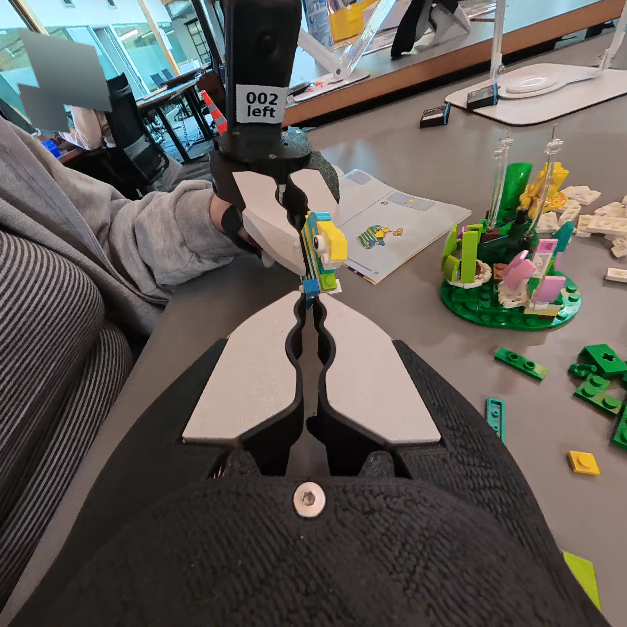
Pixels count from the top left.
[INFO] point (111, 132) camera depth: 189 centimetres
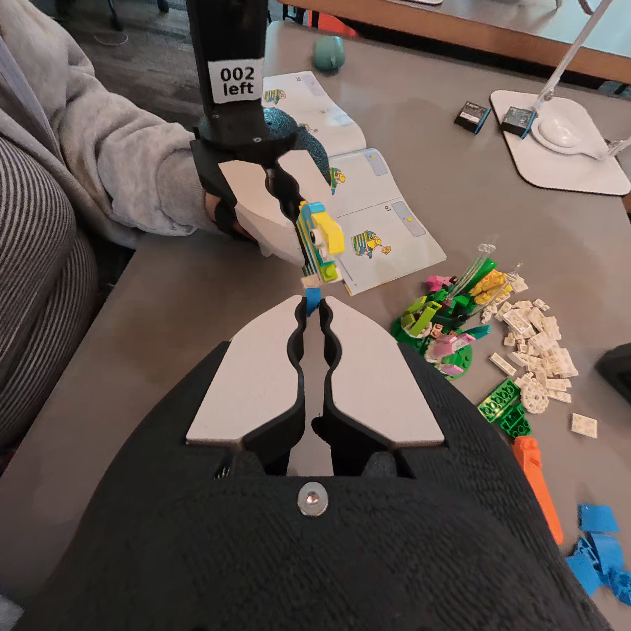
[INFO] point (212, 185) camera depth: 17 centimetres
